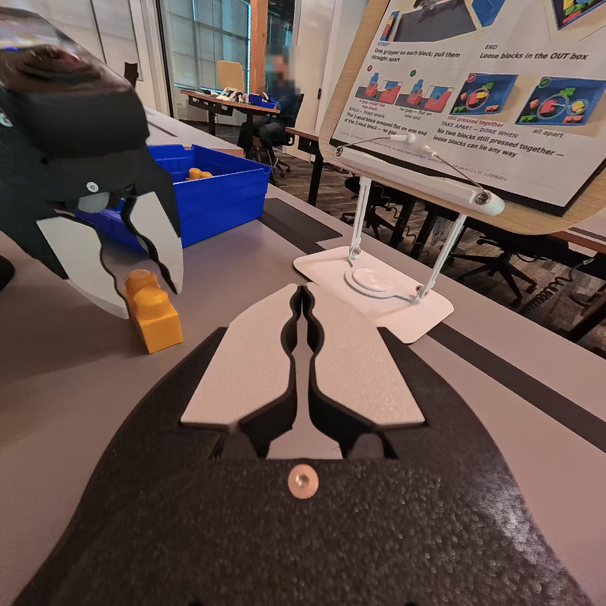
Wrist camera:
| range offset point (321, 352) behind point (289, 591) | 0.047 m. |
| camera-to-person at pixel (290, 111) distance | 3.374 m. |
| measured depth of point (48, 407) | 0.192 m. |
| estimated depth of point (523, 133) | 0.223 m. |
